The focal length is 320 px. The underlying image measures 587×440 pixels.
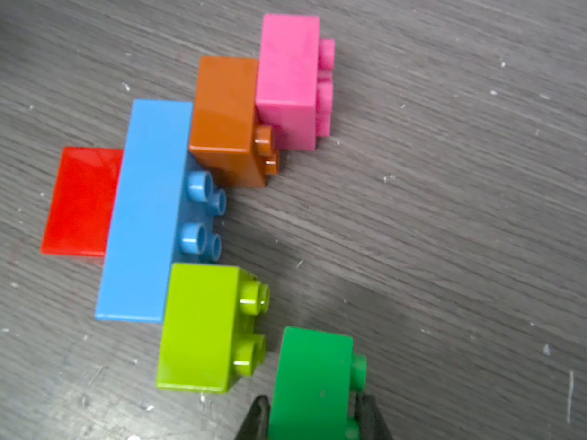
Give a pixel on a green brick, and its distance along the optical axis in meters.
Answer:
(312, 370), 0.078 meters

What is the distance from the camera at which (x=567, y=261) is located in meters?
0.109

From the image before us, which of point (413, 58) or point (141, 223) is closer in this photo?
point (141, 223)

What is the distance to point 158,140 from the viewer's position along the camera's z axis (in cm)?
9.9

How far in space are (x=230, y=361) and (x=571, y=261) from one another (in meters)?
0.124

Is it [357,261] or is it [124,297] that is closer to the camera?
[124,297]

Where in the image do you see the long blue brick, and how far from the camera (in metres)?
[146, 209], 0.094 metres

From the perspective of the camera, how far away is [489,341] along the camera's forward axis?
0.348ft

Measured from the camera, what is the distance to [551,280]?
0.108 m

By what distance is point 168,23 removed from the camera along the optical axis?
0.150 metres

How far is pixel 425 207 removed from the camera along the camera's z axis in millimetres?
119

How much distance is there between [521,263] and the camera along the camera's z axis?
11.1cm

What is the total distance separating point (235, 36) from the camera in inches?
5.70

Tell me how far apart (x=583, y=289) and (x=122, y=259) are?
154 mm

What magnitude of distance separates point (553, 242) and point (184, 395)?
5.69 inches

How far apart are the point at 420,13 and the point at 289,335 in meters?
0.140

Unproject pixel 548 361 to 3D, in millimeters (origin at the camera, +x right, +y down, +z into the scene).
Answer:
(90, 47, 102)

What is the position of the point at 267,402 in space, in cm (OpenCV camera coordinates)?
(-0.7, 4.9, 9.1)

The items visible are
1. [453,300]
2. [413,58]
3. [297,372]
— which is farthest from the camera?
[413,58]
